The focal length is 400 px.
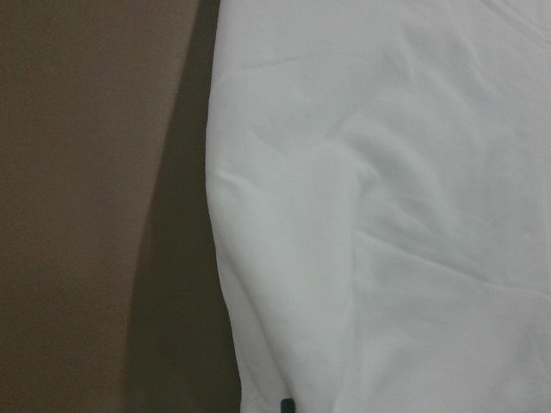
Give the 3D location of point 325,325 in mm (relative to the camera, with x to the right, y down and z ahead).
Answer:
(21, 49, 169)

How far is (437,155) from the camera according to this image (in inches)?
10.47

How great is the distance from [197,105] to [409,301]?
0.16 m

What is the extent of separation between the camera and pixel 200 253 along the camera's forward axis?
0.19 m

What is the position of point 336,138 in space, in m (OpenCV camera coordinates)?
(0.034, -0.040, 0.227)

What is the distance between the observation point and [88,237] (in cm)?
16.6

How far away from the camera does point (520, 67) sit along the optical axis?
13.15 inches

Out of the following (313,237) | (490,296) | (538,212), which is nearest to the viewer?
(313,237)

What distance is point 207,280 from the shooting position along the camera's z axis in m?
0.19

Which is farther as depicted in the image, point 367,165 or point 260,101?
point 367,165

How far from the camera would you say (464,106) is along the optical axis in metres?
0.29

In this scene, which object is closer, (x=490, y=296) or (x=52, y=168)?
(x=52, y=168)

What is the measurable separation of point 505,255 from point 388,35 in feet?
0.56

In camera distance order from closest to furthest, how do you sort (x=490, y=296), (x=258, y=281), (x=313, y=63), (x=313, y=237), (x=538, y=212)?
(x=258, y=281), (x=313, y=237), (x=313, y=63), (x=490, y=296), (x=538, y=212)

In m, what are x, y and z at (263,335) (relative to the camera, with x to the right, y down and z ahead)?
(-0.005, 0.049, 0.156)

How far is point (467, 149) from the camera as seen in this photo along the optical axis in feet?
0.92

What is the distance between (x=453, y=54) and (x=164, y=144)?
226mm

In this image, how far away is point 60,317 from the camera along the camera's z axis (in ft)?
0.51

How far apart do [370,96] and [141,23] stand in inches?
5.33

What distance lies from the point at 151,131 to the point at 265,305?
0.312 ft

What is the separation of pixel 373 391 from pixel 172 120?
0.17 m

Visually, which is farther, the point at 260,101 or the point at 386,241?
the point at 386,241

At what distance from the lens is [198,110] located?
0.648 feet
